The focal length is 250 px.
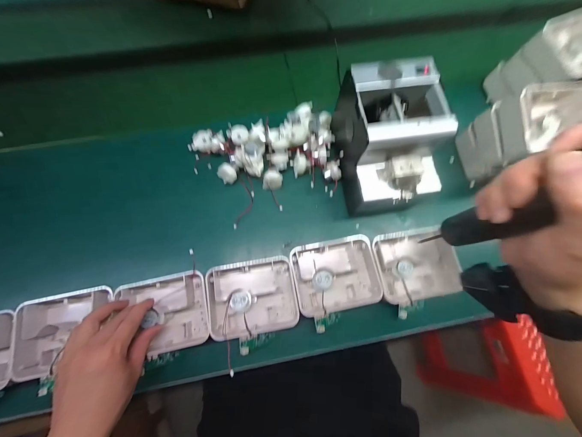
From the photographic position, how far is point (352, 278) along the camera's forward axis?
406mm

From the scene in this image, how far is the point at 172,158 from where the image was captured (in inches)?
35.55

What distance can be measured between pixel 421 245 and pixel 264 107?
2.092ft

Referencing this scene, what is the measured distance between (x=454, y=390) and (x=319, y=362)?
0.741m

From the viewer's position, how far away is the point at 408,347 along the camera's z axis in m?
0.973

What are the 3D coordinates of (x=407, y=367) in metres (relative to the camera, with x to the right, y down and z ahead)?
(0.454, 0.577, 0.962)

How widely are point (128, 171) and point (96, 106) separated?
0.580 feet

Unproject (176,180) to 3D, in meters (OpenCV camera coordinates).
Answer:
(-0.430, -0.144, 0.932)

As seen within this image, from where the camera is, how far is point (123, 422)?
78.3 cm

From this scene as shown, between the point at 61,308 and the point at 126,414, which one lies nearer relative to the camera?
the point at 61,308

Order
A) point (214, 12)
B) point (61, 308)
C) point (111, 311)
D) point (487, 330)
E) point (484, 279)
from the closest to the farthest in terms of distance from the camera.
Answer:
point (484, 279), point (111, 311), point (61, 308), point (214, 12), point (487, 330)

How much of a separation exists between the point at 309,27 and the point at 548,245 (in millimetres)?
806

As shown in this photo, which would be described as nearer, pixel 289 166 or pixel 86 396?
pixel 86 396

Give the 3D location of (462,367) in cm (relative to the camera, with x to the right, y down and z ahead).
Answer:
(59.6, 51.7, 85.9)

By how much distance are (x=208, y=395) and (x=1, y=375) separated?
12.44 inches

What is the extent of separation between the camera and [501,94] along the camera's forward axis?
48.8 cm

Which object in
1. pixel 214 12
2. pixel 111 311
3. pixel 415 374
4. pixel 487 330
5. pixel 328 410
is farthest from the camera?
pixel 415 374

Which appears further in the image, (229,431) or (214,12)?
(214,12)

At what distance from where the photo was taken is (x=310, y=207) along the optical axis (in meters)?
0.455

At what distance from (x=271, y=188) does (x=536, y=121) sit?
0.407m

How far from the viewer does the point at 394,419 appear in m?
0.415

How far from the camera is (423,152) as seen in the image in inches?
15.09

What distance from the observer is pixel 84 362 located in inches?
10.41
